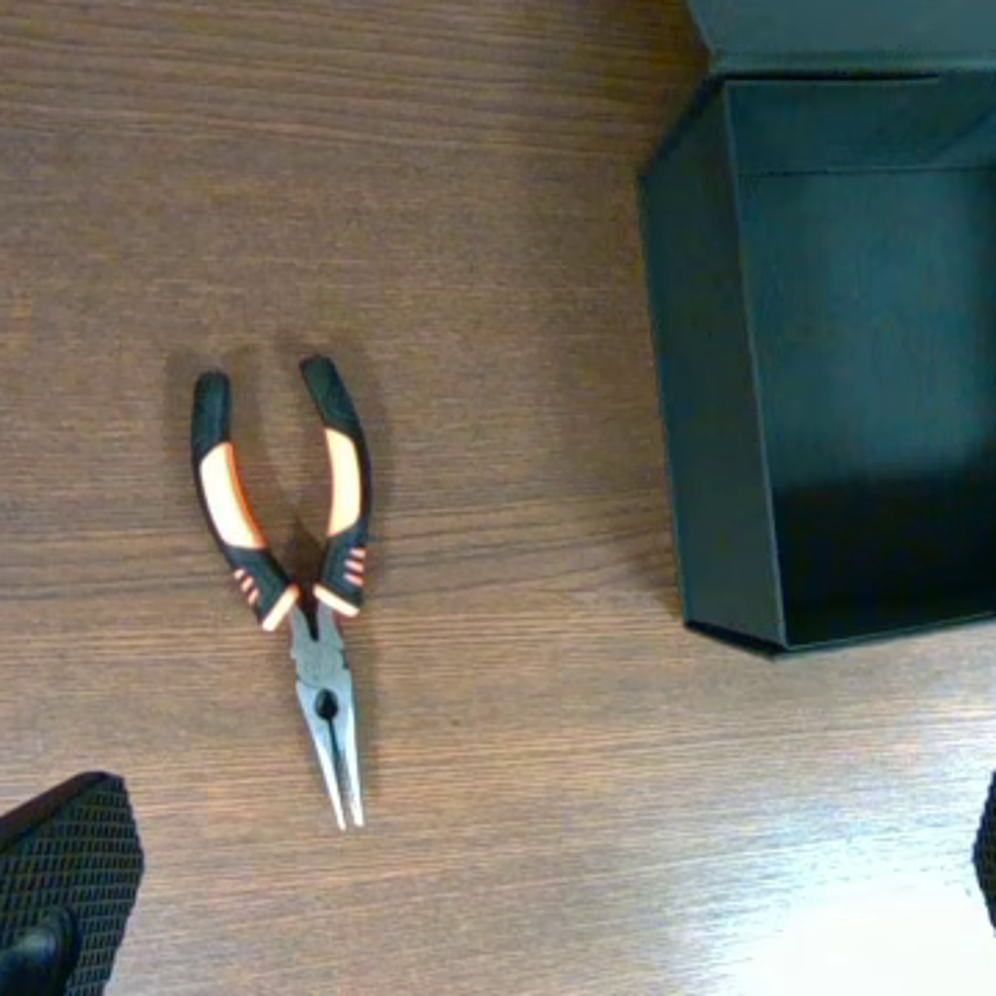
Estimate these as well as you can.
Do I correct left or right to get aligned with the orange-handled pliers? left
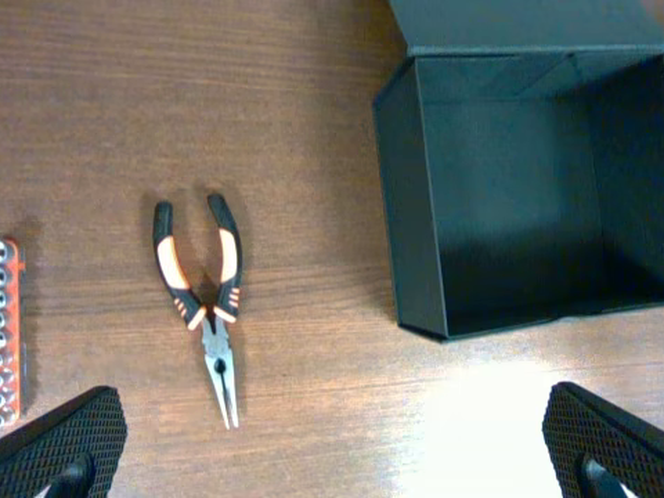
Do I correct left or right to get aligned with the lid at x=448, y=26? right
